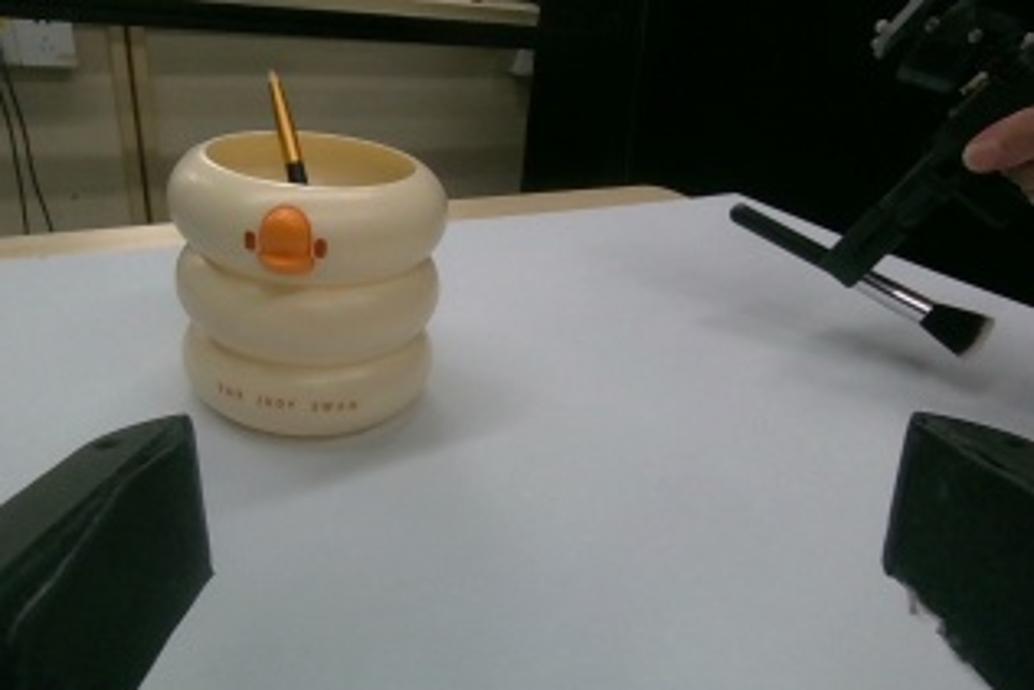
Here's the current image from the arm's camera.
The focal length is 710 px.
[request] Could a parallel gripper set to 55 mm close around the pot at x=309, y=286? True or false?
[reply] false
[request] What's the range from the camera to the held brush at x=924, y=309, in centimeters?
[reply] about 37.9 cm
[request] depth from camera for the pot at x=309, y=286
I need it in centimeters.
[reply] about 24.4 cm
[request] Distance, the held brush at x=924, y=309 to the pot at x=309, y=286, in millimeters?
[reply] about 328 mm
